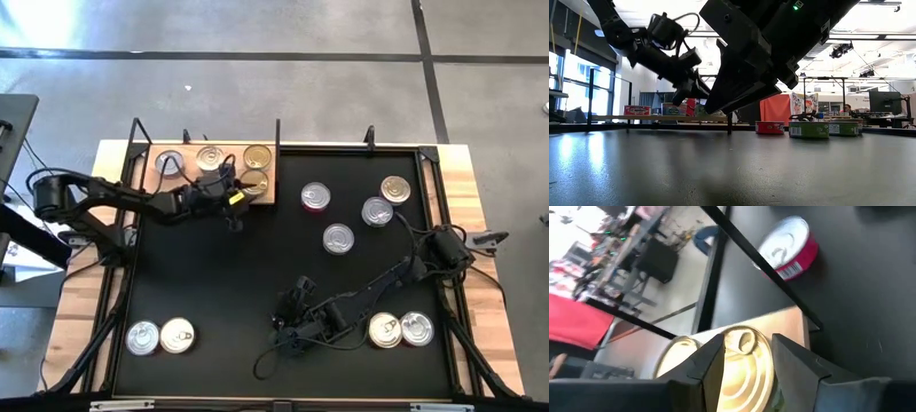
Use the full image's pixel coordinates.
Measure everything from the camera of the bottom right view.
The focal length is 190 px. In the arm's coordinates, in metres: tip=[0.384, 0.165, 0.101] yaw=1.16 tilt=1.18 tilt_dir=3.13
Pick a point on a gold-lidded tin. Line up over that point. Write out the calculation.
Gold-lidded tin: at (741, 360)
Spot straight below the gripper: (825, 383)
Offset right in the image ≈ -0.034 m
Offset up in the image ≈ 0.009 m
Image right, in the arm's axes = (cos(yaw), sin(yaw)) = (cos(1.16), sin(1.16)) = (0.399, 0.917)
Image up, in the arm's axes = (-sin(yaw), cos(yaw)) = (-0.917, 0.399)
Move = offset right · image right + offset up · image up = -0.034 · (0.399, 0.917) + 0.009 · (-0.917, 0.399) = (-0.022, -0.028) m
Goal = tip + move = (0.384, 0.165) + (-0.022, -0.028) = (0.362, 0.137) m
Length of the move = √((-0.022)² + (-0.028)²) = 0.036 m
Lined up before moving (within 0.02 m)? 0.036 ≥ 0.02, so no
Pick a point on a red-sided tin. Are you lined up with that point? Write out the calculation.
Red-sided tin: at (788, 250)
Spot straight below the gripper: (825, 383)
Offset right in the image ≈ 0.018 m (measured in the arm's xy plane; from this camera angle, the point appears left of the landing spot)
Offset up in the image ≈ 0.155 m
Image right, in the arm's axes = (cos(yaw), sin(yaw)) = (cos(1.16), sin(1.16)) = (0.399, 0.917)
Image up, in the arm's axes = (-sin(yaw), cos(yaw)) = (-0.917, 0.399)
Move = offset right · image right + offset up · image up = 0.018 · (0.399, 0.917) + 0.155 · (-0.917, 0.399) = (-0.135, 0.078) m
Goal = tip + move = (0.384, 0.165) + (-0.135, 0.078) = (0.249, 0.243) m
Length of the move = √((-0.135)² + 0.078²) = 0.156 m
Lined up (within 0.02 m)? 0.156 ≥ 0.02, so no
